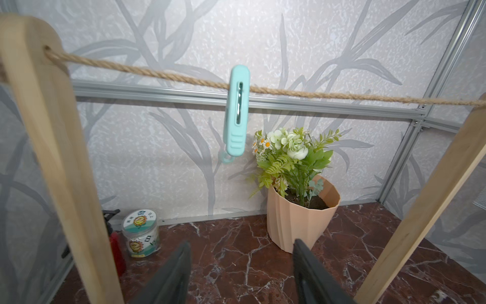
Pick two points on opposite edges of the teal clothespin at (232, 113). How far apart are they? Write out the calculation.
Physical size ≈ 1.6 cm
Opposite edges: (225, 113), (247, 115)
Apparent size = √((247 - 225)² + (115 - 113)²) = 22 px
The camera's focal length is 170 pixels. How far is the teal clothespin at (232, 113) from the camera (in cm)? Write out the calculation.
Depth = focal length × physical size / apparent size = 170 × 1.6 / 22 = 12.4 cm
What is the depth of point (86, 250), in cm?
13.7
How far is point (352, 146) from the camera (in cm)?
68.1
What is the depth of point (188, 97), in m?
0.435
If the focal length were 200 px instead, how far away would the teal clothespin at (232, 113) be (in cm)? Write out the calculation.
Depth = focal length × physical size / apparent size = 200 × 1.6 / 22 = 14.5 cm
